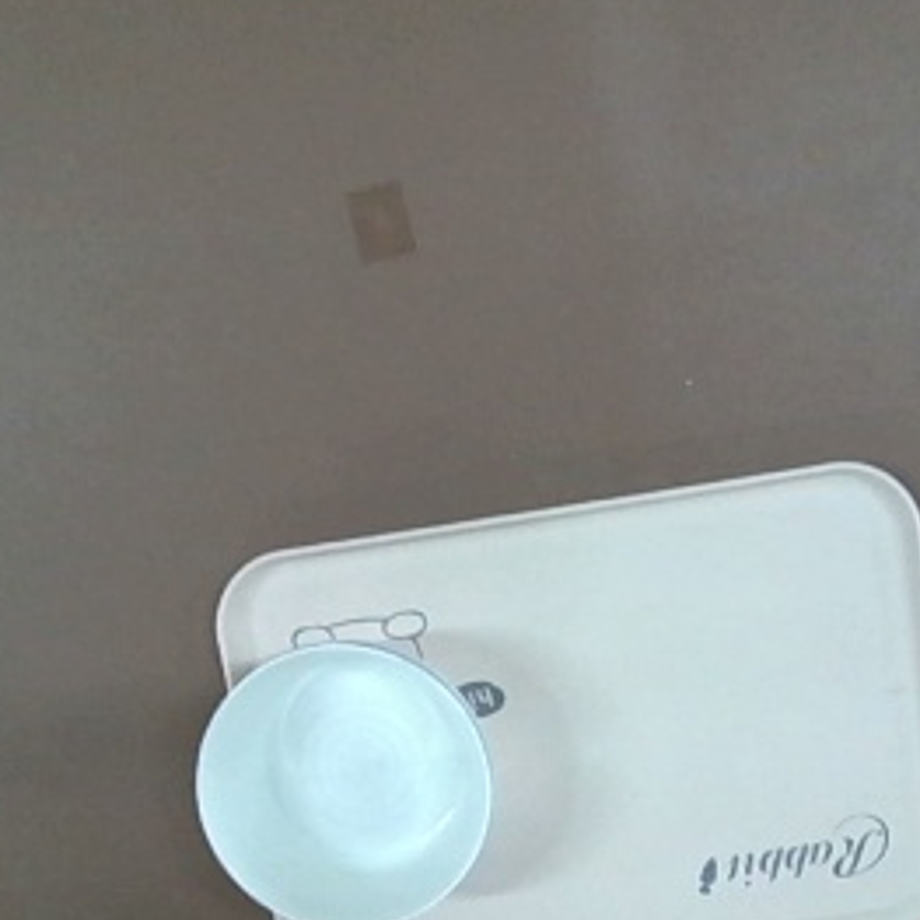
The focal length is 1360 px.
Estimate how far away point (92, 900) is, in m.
0.614
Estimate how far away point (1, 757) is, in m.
0.605
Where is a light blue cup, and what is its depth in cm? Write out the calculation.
Location: (341, 757)
Edge pixels: (197, 787), (491, 787)
Apparent span = 491 − 197 = 294 px
True span ≈ 12.0 cm
Depth = focal length × true span ÷ apparent span = 1360 × 12.0 ÷ 294 = 55.5 cm
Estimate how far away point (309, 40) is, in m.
0.556
